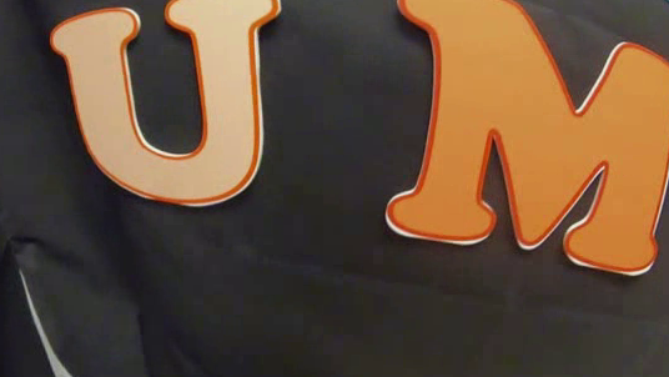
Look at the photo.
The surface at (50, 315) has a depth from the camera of 0.619 metres.
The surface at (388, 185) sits 0.428 metres from the camera.
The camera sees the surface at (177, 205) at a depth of 0.502 metres.
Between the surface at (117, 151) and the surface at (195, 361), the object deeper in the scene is the surface at (195, 361).
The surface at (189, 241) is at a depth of 0.513 metres.
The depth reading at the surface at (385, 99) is 0.401 metres.
